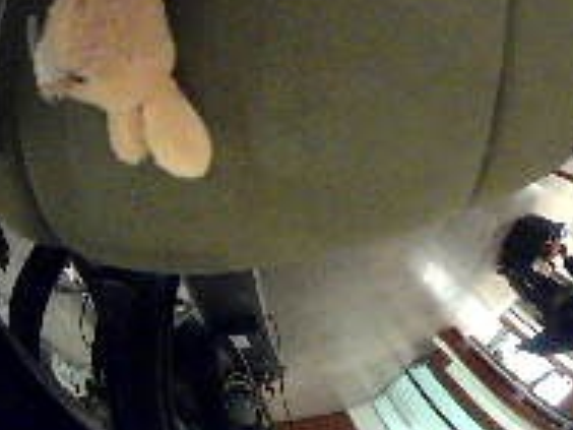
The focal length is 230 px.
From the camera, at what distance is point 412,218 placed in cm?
25.2

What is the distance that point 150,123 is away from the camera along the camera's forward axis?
105 mm

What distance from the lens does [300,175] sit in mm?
189

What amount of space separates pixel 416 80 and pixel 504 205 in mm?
1589

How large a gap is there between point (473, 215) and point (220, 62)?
1.413 meters

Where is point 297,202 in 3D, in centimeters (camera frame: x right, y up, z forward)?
(0.9, 1.0, 20.6)

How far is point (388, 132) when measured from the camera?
177 mm

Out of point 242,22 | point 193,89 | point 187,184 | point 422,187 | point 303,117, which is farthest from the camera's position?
point 422,187

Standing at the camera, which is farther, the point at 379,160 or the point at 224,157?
the point at 379,160

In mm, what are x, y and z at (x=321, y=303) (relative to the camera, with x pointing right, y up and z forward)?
(145, -434, 1148)

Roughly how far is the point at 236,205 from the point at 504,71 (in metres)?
0.335

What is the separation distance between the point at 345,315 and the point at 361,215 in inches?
47.68

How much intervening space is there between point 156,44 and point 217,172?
0.110 meters

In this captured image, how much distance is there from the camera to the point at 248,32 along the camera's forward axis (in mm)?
118

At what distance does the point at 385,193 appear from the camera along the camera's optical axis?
0.219m

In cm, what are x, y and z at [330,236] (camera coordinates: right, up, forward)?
(4.3, -2.3, 24.0)

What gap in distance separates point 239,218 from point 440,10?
25.9cm

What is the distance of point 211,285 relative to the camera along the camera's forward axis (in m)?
0.428

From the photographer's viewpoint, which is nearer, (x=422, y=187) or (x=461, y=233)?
(x=422, y=187)

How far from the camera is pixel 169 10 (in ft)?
0.333

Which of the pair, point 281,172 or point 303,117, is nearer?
point 303,117

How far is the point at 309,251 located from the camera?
248 mm

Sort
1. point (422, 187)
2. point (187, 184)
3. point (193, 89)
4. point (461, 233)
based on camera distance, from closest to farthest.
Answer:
point (193, 89) < point (187, 184) < point (422, 187) < point (461, 233)
